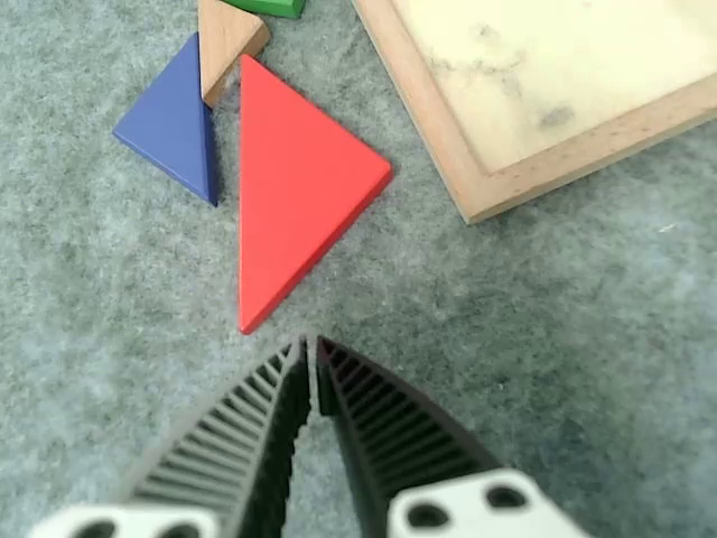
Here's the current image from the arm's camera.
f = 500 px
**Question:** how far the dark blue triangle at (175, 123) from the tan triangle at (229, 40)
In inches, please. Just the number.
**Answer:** 1.4

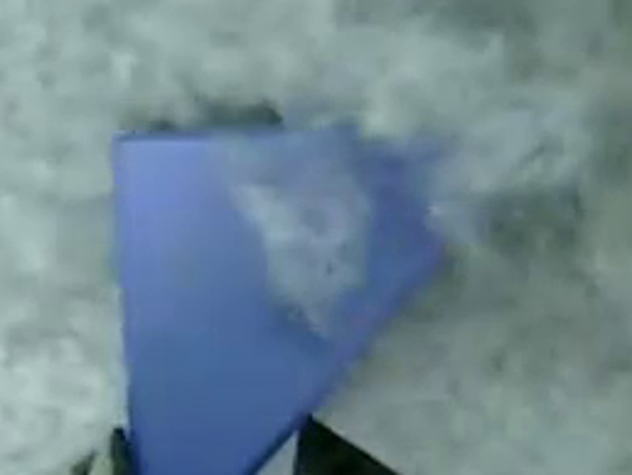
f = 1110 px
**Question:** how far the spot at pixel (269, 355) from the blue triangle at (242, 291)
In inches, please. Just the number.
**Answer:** 0.3

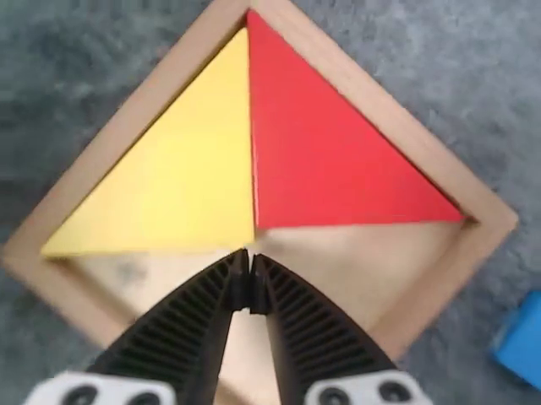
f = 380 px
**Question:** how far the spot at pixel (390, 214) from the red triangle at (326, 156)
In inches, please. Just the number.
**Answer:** 1.1

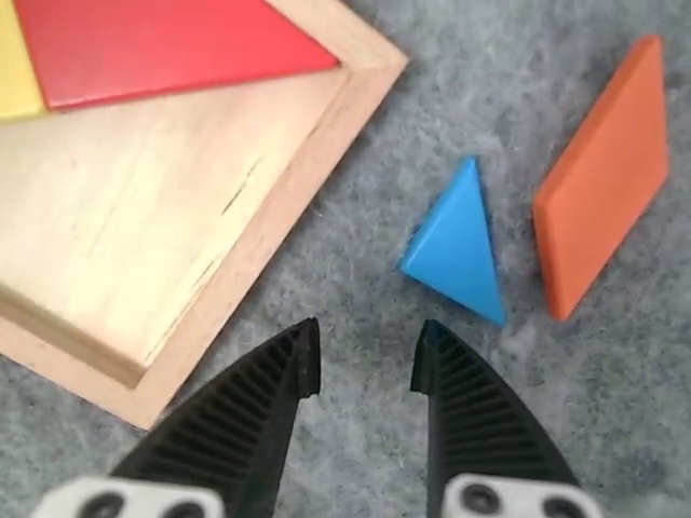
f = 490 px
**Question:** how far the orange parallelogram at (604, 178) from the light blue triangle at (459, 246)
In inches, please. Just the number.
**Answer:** 1.6

